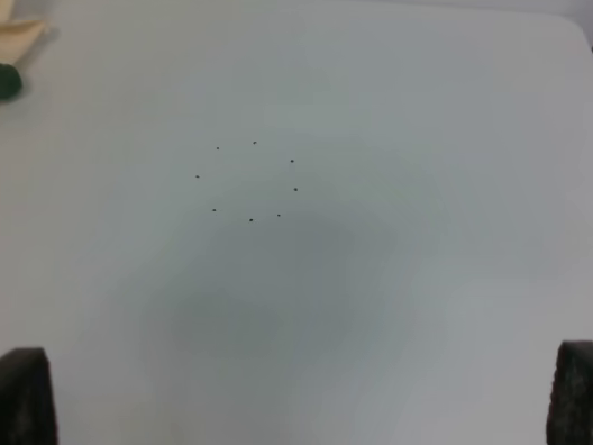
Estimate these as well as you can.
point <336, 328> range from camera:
440 mm
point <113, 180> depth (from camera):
517 mm
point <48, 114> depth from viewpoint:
563 mm
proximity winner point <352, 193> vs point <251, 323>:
point <251, 323>
